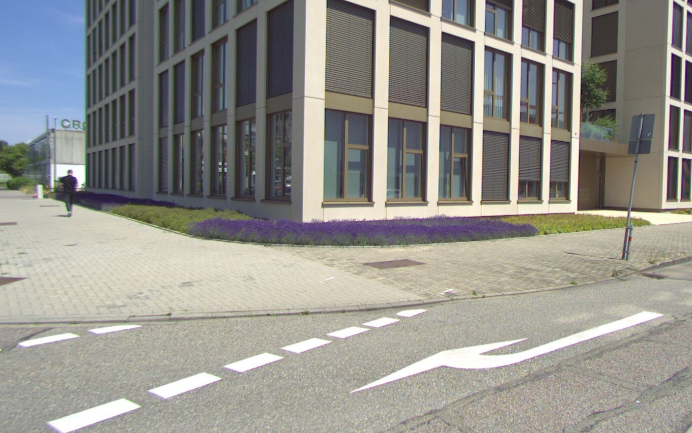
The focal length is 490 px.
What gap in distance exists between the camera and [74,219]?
1895 cm

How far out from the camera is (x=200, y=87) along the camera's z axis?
2324 cm

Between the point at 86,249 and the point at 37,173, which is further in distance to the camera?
the point at 37,173

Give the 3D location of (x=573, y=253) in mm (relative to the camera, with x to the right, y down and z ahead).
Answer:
(5892, 918, 12284)

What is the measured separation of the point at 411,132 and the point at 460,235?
623cm

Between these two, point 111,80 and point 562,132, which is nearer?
point 562,132

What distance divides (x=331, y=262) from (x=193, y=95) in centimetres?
1731

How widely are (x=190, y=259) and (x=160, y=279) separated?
1.84 metres

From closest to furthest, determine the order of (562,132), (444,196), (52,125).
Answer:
(444,196) → (562,132) → (52,125)

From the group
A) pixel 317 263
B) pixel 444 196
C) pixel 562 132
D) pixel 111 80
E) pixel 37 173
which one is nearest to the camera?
pixel 317 263

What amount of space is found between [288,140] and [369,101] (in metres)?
3.16

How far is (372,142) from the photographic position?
17.1 metres

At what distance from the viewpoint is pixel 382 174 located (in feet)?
56.8

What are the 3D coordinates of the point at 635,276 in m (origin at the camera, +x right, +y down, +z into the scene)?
(6.02, 1.20, 9.78)

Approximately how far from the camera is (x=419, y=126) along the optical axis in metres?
19.1

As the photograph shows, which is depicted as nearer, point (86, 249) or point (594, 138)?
point (86, 249)

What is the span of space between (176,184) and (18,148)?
65199 mm

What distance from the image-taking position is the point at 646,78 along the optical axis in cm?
3289

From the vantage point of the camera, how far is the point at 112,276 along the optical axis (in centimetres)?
850

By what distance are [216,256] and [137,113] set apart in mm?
24970

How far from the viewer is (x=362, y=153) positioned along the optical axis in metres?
17.4

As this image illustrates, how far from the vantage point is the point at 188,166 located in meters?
24.3

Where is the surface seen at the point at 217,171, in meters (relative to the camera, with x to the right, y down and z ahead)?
(-5.70, -1.95, 22.33)
